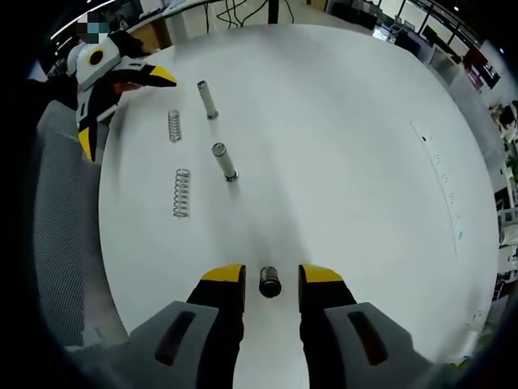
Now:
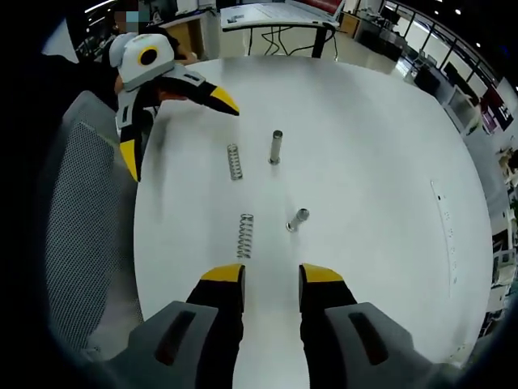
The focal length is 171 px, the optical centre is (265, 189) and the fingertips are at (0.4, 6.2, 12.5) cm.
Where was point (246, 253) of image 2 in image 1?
[183, 211]
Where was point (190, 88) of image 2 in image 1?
[135, 74]
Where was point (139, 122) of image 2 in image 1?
[94, 113]
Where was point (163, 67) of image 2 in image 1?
[111, 63]
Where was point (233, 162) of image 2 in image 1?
[173, 126]
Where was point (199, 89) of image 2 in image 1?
[141, 72]
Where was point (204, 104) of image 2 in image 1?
[147, 84]
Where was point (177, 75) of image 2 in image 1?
[124, 66]
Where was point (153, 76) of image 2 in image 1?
[103, 72]
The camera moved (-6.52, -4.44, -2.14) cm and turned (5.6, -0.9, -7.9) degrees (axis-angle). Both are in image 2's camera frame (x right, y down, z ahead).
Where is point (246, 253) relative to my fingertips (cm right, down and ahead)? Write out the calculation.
In image 1: (183, 211)
Lens distortion: too large to triangulate
Estimated depth: about 19.0 cm
Right of the camera: about -2.2 cm
Down from the camera: about 7.5 cm
Offset = (right, down, depth) - fingertips = (-2.2, 7.5, 19.0) - (0.4, 6.2, 12.5) = (-2.6, 1.3, 6.5) cm
Would the fingertips close on that exact spot? no
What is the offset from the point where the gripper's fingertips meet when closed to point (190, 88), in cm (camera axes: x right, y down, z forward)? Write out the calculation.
In image 1: (135, 74)
Lens distortion: too large to triangulate
Estimated depth: about 18.9 cm
Right of the camera: about -10.3 cm
Down from the camera: about -13.9 cm
Offset = (right, down, depth) - fingertips = (-10.3, -13.9, 18.9) - (0.4, 6.2, 12.5) = (-10.7, -20.1, 6.4) cm
Would the fingertips close on that exact spot? no
